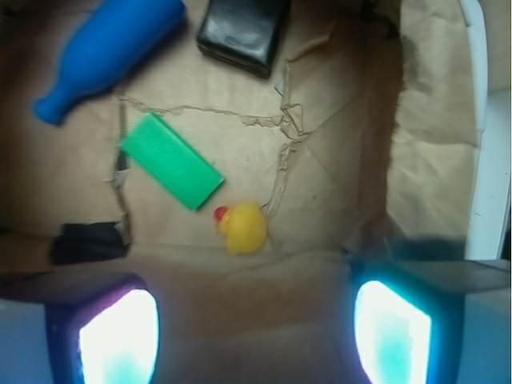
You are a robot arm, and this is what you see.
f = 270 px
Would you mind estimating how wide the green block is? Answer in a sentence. The width of the green block is 0.031 meters.
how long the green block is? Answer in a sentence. Taking its longest dimension, the green block measures about 0.062 meters.
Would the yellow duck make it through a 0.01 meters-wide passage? no
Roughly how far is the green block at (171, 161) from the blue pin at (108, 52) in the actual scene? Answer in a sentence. The straight-line distance between the green block and the blue pin is 0.069 meters.
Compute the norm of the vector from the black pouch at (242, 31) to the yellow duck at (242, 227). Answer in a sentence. The distance of the black pouch from the yellow duck is about 0.112 meters.
